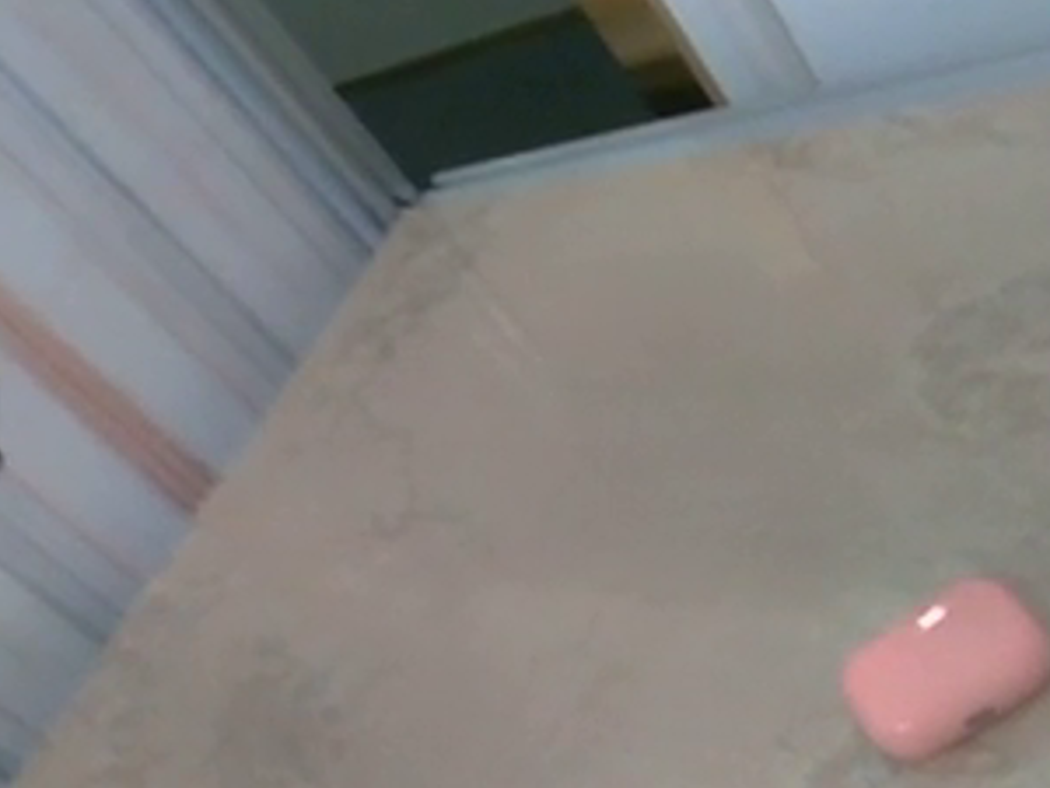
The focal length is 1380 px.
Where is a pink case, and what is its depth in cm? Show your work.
Position in the image: (950, 670)
Edges: (861, 729), (1036, 613)
Span in pixels = √((1036 − 861)² + (729 − 613)²) = 210 px
Real span ≈ 6.1 cm
Depth = focal length × real span / span in pixels = 1380 × 6.1 / 210 = 40.1 cm
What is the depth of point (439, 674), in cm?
60.8
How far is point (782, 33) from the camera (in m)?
0.781
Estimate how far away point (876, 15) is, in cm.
73.6
